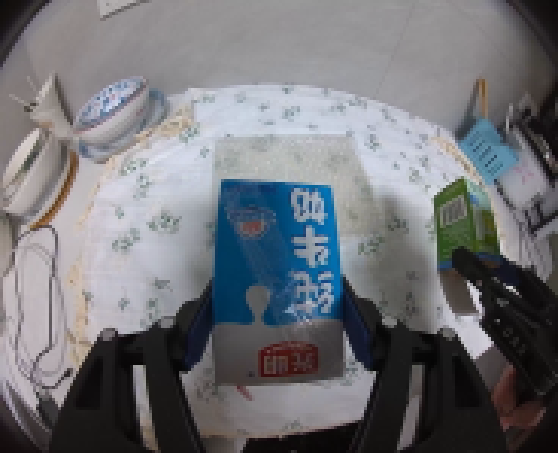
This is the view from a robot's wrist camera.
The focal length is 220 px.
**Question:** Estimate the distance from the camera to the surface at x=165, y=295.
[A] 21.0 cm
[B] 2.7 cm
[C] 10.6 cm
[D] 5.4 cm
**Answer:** A

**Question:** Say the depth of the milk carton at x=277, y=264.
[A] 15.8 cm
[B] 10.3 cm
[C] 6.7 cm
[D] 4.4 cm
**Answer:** B

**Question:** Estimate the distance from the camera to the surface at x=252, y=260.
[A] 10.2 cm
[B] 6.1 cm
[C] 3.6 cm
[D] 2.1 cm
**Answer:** A

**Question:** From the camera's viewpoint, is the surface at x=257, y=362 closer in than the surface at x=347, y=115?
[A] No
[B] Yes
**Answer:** B

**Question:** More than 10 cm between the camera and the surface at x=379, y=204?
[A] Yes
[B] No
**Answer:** A

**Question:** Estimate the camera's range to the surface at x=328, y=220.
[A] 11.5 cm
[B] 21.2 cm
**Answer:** A

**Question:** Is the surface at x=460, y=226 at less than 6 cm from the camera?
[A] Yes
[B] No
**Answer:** B

